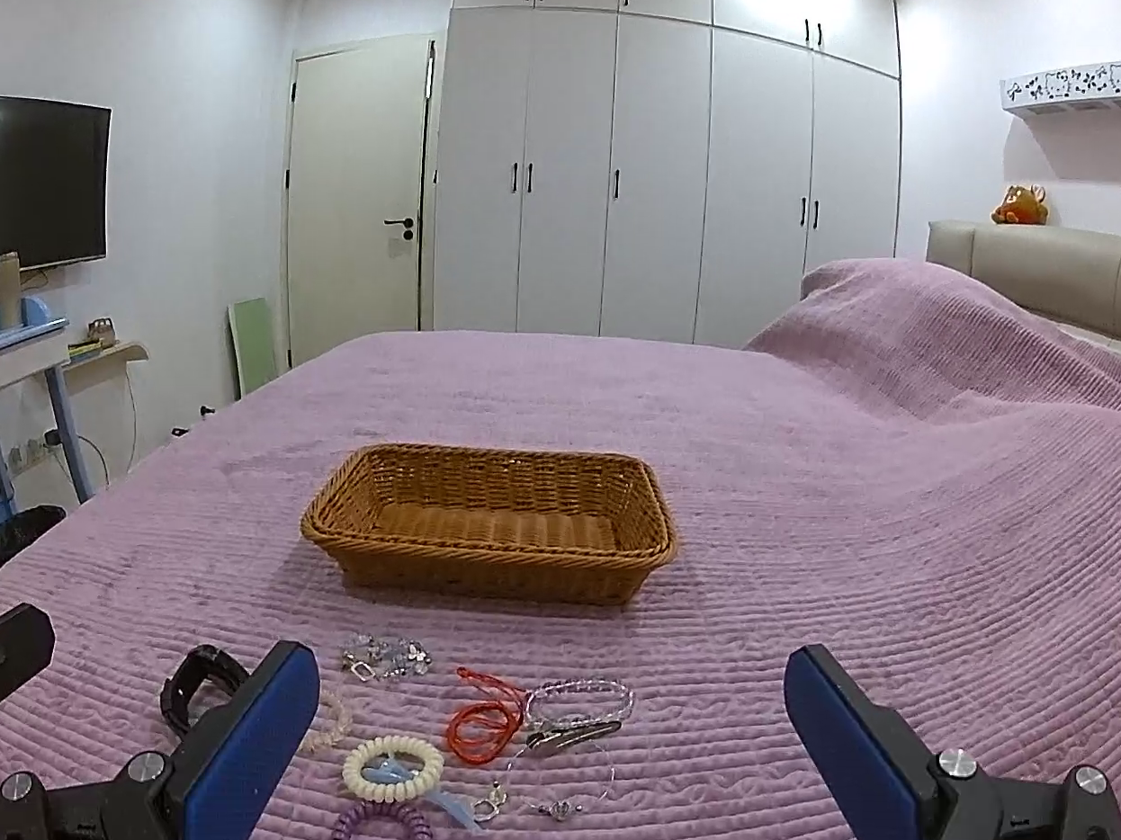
### From the image, estimate how long the wicker basket really is. I need it in cm. Digits only.
28.9

